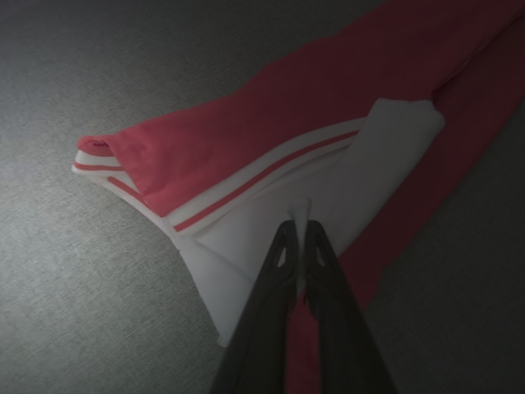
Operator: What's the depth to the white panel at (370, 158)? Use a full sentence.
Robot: From the look of it, the white panel at (370, 158) is 14.4 centimeters from the camera.
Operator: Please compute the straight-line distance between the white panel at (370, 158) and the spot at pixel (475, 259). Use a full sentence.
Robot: A string stretched from the white panel at (370, 158) to the spot at pixel (475, 259) would measure 10.3 centimeters.
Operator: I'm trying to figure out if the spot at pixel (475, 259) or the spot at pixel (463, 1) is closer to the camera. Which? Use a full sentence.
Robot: From the camera's viewpoint, the closer of the spot at pixel (475, 259) and the spot at pixel (463, 1) is the spot at pixel (475, 259).
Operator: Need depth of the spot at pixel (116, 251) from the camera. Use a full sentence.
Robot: From the lens, the spot at pixel (116, 251) is about 17.3 centimeters away.
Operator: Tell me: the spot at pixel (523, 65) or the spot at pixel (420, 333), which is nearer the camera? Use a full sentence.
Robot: Between the spot at pixel (523, 65) and the spot at pixel (420, 333), the one closer to the camera is the spot at pixel (420, 333).
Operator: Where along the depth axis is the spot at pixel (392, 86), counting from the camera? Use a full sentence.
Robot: The spot at pixel (392, 86) appears at a camera distance of 19.2 centimeters.
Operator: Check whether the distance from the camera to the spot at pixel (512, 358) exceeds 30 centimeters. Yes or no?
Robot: no
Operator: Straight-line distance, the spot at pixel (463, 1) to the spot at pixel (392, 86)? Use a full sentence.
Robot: From the spot at pixel (463, 1) to the spot at pixel (392, 86) it is 11.1 centimeters.
